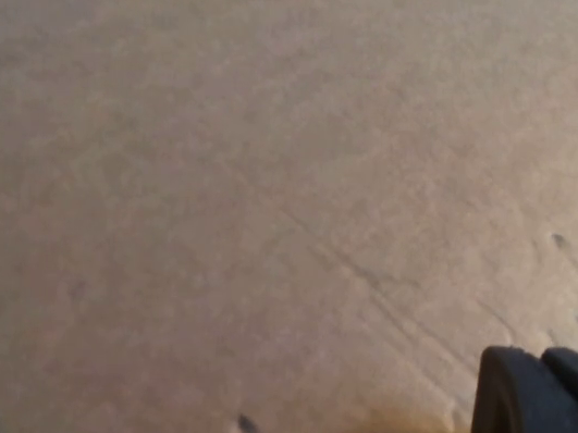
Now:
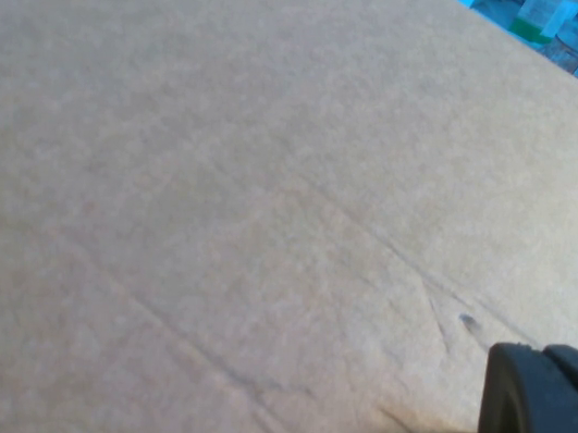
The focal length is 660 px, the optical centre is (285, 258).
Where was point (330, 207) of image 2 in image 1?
[438, 146]
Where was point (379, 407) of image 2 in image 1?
[474, 298]
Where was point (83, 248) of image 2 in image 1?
[244, 175]
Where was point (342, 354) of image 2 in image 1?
[445, 258]
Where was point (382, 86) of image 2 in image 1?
[489, 43]
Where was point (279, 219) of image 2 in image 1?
[394, 155]
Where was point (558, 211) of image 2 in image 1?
out of view
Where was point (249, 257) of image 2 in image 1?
[370, 184]
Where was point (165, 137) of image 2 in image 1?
[302, 92]
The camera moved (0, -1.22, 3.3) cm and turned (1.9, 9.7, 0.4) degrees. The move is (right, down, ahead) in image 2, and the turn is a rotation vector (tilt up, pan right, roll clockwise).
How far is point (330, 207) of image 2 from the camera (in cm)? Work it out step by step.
Same point in image 1: (438, 146)
Lens distortion: small
Without the rotation = (438, 146) rotated by (-1.9, -9.7, -0.4) degrees = (322, 170)
Shift in y = 170 - 207 = -37 px
Pixels from centre = 170 - 258 = -88 px
Depth = (focal length × move down - pixels from centre × move ahead) / shift = (660 × (-1.22) - (-88) × 3.3) / (-37) = (-805.2 - (-290.4)) / (-37) = -514.8 / (-37) = 13.9 cm
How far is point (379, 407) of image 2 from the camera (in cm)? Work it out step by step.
Same point in image 1: (474, 298)
Lens distortion: small
Without the rotation = (474, 298) rotated by (-1.9, -9.7, -0.4) degrees = (358, 317)
Shift in y = 317 - 407 = -90 px
Pixels from centre = 317 - 258 = 59 px
Depth = (focal length × move down - pixels from centre × move ahead) / shift = (660 × (-1.22) - 59 × 3.3) / (-90) = (-805.2 - 194.7) / (-90) = -999.9 / (-90) = 11.1 cm
